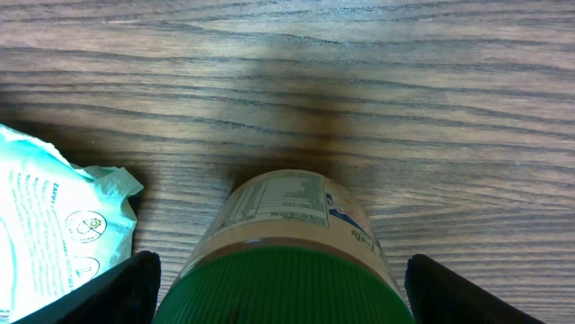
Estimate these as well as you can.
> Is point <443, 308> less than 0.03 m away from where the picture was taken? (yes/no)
no
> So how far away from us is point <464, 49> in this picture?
Approximately 0.107 m.
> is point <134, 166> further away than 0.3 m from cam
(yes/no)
no
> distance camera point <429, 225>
Depth: 0.126 m.
